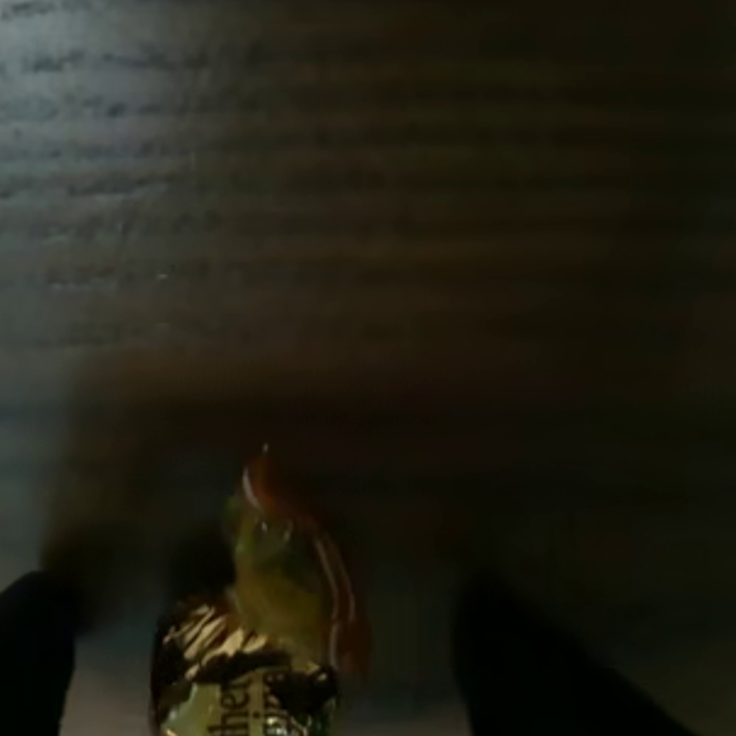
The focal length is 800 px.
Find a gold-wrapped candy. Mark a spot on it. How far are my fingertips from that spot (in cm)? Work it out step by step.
Where the fingertips would meet: pixel (275, 576), depth: about 9.9 cm
Gold-wrapped candy: pixel (263, 642), depth: about 8.1 cm
Forward = object depth - fingertip depth = 8.1 - 9.9 = -1.8 cm
Right of the fingertips: about -0.1 cm
Down from the fingertips: about 0.1 cm
Distance = sqrt(forward^2 + right^2 + down^2) = sqrt((-1.8)^2 + (-0.1)^2 + 0.1^2) = 1.8 cm
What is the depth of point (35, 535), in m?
0.09
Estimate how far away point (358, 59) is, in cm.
7.0
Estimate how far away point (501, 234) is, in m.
0.08
